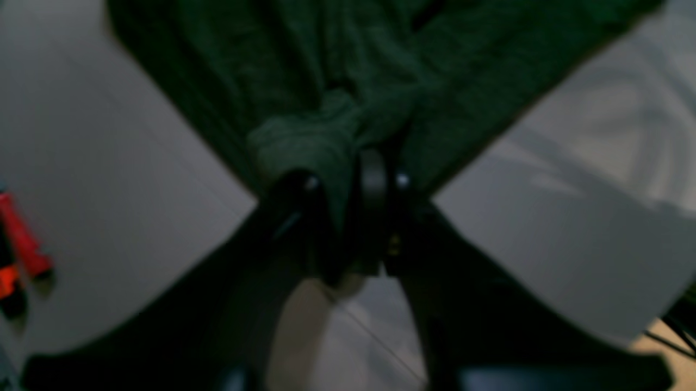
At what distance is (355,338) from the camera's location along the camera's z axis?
222 mm

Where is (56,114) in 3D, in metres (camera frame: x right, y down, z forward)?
(-0.244, -0.069, 0.237)

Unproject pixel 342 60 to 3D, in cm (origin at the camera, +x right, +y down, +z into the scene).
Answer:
(-0.7, -8.6, 18.3)

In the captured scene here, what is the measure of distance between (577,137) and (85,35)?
366 millimetres

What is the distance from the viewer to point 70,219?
0.806ft

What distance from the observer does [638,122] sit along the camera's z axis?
18.1 cm

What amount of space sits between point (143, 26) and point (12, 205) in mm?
194

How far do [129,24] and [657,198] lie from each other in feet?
1.264

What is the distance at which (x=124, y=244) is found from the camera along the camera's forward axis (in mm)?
241

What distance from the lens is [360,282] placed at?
8.54 inches

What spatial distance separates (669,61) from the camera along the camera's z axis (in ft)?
0.576

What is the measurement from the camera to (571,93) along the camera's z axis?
185 mm

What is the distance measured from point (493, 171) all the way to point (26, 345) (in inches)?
17.14

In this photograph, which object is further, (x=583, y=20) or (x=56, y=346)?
(x=56, y=346)

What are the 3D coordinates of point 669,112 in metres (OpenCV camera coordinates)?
(0.194, -0.053, 0.178)

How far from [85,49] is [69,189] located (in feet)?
0.372

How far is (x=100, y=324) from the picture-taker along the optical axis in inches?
9.93

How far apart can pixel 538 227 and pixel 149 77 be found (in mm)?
300

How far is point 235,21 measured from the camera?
21.0 cm

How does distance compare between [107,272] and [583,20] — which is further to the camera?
[107,272]

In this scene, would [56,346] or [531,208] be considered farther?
[56,346]
